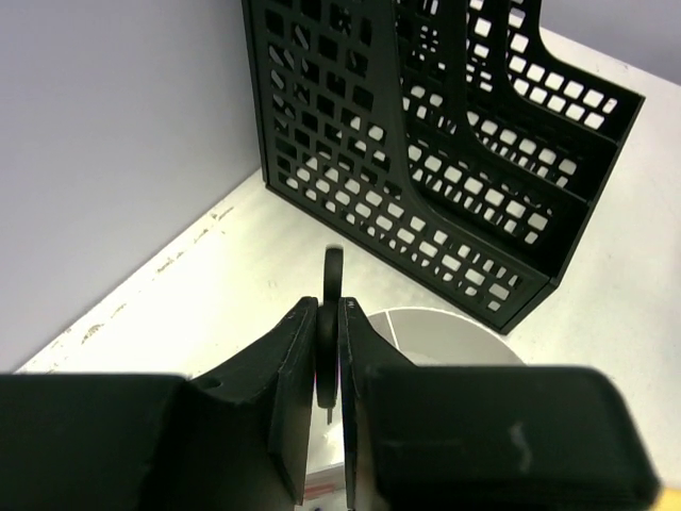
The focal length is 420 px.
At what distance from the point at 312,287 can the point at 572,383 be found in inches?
12.57

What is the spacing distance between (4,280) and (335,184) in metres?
0.229

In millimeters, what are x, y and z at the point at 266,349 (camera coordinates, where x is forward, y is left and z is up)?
(95, 18, -20)

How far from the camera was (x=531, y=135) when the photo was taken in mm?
392

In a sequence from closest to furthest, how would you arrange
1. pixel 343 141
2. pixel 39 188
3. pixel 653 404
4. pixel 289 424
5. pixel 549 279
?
pixel 289 424 → pixel 39 188 → pixel 549 279 → pixel 343 141 → pixel 653 404

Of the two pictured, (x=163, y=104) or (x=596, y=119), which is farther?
(x=596, y=119)

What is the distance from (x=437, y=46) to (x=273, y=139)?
0.143 meters

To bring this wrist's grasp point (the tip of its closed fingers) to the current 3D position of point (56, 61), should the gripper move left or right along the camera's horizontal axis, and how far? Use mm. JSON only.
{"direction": "left", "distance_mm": 140}

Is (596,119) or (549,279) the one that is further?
(596,119)

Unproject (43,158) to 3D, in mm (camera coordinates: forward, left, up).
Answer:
(230, 168, 58)

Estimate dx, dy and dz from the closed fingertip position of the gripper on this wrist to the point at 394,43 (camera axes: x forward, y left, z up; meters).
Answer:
(0.065, -0.032, 0.129)

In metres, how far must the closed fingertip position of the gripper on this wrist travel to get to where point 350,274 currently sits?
0.210

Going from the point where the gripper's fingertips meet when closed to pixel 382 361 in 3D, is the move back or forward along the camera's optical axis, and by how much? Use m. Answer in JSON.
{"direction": "back", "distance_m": 0.061}

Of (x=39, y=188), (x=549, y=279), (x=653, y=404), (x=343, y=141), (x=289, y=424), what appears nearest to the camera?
(x=289, y=424)

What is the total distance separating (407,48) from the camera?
0.309m

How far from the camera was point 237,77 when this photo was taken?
1.059 feet

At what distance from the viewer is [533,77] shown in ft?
1.523

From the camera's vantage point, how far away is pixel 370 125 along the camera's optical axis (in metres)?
0.269

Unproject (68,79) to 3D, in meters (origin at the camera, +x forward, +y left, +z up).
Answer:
(0.219, 0.146, 0.097)

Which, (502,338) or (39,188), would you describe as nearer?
(39,188)

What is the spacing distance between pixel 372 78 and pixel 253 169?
19.9cm

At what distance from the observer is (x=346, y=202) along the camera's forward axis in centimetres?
37.3

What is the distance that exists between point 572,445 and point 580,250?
1.369ft

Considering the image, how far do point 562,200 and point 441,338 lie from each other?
158 millimetres

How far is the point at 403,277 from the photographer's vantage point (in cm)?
36.1

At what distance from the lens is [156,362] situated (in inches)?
12.08

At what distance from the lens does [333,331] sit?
0.420 ft
